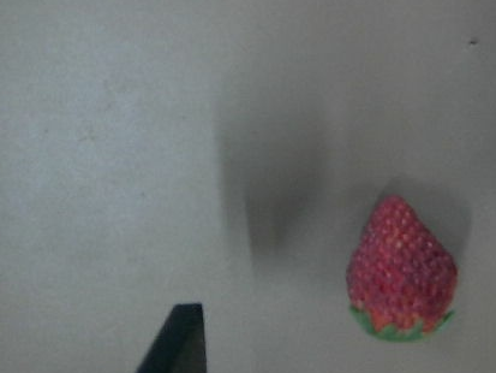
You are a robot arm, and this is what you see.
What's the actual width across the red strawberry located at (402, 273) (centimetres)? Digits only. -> 3.1
